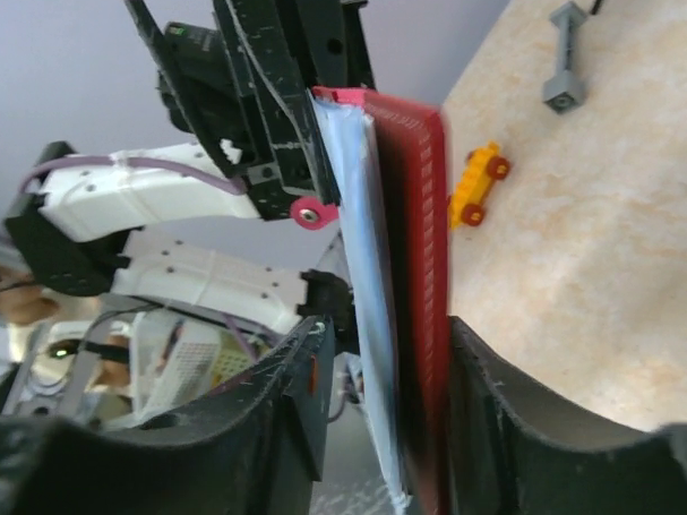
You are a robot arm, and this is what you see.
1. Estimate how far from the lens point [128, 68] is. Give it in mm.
about 711 millimetres
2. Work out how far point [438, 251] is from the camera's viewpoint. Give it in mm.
about 100 millimetres
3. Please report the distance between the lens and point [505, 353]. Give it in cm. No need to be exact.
about 48 centimetres
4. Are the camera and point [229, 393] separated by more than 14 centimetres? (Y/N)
N
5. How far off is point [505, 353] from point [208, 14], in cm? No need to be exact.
about 60 centimetres
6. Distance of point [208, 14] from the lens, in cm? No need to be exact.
about 70 centimetres
